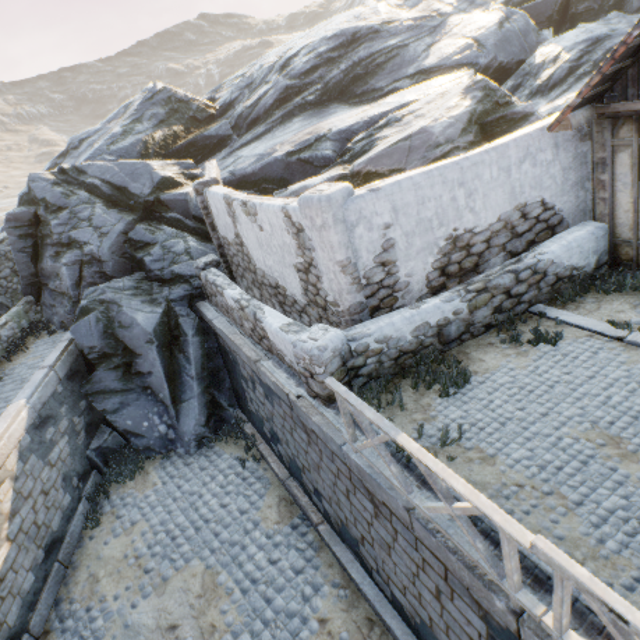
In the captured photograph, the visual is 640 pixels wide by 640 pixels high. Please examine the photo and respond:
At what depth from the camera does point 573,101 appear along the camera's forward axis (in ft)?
22.4

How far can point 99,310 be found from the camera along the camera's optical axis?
1224cm

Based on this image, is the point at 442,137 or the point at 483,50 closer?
the point at 442,137

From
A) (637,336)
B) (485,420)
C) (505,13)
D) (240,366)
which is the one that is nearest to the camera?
(485,420)

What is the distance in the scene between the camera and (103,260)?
1270cm

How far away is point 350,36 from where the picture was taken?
1962cm

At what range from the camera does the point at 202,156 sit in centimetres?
1925

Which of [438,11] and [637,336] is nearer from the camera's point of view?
[637,336]

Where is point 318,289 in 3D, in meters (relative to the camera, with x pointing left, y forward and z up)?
(0.06, 8.06, 0.59)

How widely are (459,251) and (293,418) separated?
447 cm

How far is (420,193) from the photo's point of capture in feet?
23.8

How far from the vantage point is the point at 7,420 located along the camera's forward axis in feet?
31.4

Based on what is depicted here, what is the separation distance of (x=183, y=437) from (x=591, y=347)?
9.91 metres

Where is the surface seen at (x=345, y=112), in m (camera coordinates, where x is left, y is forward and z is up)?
(-0.93, 16.81, 8.10)

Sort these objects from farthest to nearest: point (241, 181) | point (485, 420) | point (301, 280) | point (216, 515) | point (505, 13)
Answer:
1. point (505, 13)
2. point (241, 181)
3. point (216, 515)
4. point (301, 280)
5. point (485, 420)

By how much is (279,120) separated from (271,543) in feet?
52.7

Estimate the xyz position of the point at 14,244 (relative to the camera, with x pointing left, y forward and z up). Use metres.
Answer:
(10.59, 14.35, 2.62)

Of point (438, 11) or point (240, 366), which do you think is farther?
point (438, 11)

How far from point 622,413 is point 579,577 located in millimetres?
3298

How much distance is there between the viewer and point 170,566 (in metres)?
9.62

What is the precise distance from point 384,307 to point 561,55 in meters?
14.8

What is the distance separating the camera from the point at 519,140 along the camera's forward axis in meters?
7.60

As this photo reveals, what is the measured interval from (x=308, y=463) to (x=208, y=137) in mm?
15532
